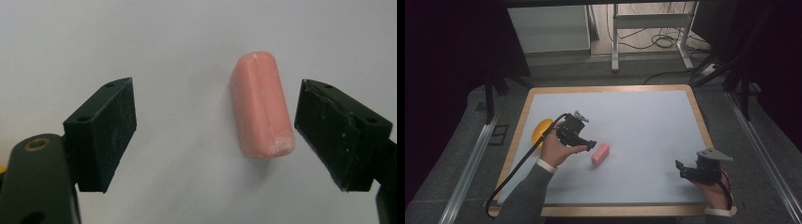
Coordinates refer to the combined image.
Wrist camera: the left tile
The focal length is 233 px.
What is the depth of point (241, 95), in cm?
18.0
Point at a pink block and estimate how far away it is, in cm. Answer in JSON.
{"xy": [262, 112], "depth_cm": 16.2}
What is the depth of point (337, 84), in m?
0.224
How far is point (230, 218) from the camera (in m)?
0.192
